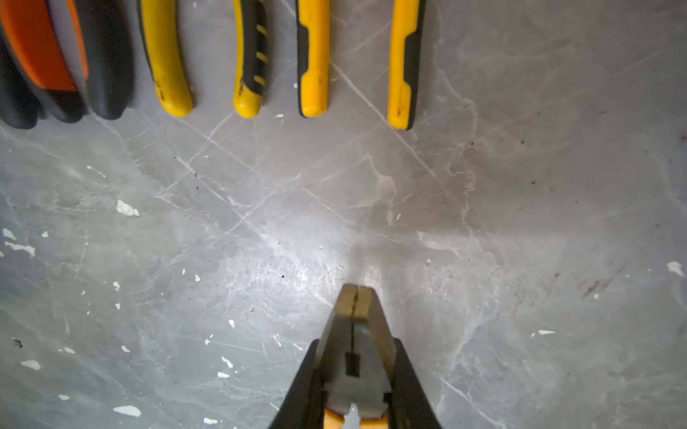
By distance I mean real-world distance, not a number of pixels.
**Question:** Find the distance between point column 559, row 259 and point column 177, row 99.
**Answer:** approx. 0.210 metres

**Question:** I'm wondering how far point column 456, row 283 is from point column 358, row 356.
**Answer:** approx. 0.092 metres

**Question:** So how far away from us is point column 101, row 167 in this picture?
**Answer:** approx. 0.147 metres

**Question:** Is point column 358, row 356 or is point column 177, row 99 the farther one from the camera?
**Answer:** point column 177, row 99

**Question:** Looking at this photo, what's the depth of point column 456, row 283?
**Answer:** approx. 0.140 metres

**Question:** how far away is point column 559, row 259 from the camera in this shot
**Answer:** approx. 0.129 metres

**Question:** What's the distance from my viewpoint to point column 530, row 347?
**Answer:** approx. 0.147 metres

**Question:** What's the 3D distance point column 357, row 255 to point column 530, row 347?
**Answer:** approx. 0.117 metres

